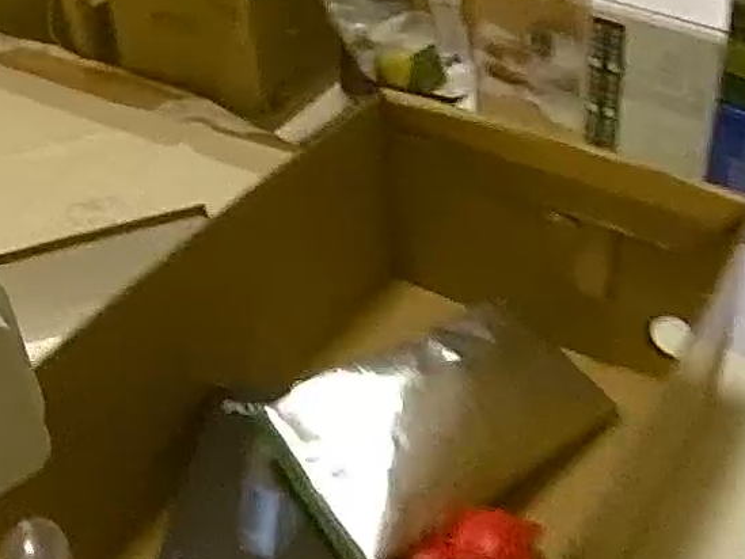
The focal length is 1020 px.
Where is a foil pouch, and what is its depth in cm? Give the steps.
Position in the image: (417, 433)
Edges: (399, 348), (487, 504)
Apparent span = √((487 - 399)² + (504 - 348)²) = 179 px
Physical span ≈ 7.9 cm
Distance = focal length × physical span / apparent span = 1020 × 7.9 / 179 = 45.0 cm
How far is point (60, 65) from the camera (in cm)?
150.8
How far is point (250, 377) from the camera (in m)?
0.520
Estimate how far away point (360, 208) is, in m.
0.549
